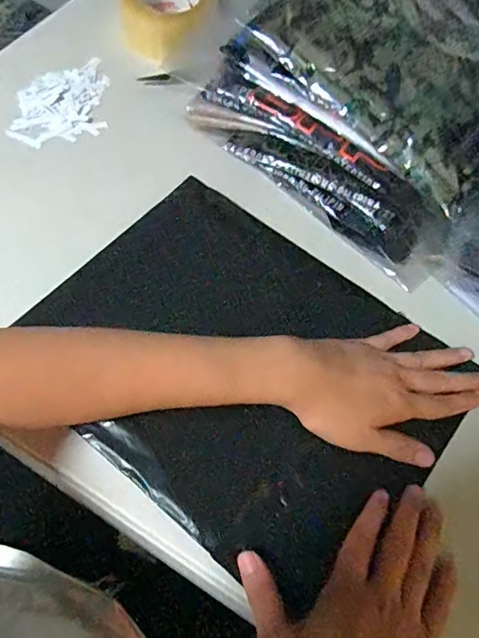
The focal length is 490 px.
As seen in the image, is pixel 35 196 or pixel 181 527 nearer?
pixel 181 527

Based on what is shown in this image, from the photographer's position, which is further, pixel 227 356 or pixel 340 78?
pixel 340 78

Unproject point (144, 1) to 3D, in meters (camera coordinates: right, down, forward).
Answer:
(-0.124, -0.398, 0.646)

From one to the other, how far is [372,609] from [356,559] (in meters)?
0.034

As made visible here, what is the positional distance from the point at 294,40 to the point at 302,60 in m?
0.023

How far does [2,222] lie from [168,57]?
11.01 inches

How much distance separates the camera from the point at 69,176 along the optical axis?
572 mm

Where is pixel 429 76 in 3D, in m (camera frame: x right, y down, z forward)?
(0.165, -0.210, 0.459)

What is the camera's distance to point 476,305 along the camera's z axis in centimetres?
47.7

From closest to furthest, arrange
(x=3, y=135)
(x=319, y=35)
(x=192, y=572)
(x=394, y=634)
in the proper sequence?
(x=394, y=634), (x=192, y=572), (x=319, y=35), (x=3, y=135)

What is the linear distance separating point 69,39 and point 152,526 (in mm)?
586

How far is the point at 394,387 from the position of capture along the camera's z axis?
1.263 feet

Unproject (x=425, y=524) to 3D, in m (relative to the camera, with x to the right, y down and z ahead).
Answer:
(0.136, 0.153, 0.356)

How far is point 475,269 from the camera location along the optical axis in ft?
1.544

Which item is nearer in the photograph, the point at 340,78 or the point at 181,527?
the point at 181,527

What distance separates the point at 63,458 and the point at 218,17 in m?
0.507

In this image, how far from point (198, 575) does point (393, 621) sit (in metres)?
0.133

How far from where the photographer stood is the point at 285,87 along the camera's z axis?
47.0cm

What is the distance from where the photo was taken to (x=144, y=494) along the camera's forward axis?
1.154 feet

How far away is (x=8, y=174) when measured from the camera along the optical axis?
54.5 centimetres

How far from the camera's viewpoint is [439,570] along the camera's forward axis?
33.8cm

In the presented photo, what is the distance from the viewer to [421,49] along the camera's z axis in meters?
0.466

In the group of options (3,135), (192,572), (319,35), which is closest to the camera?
(192,572)
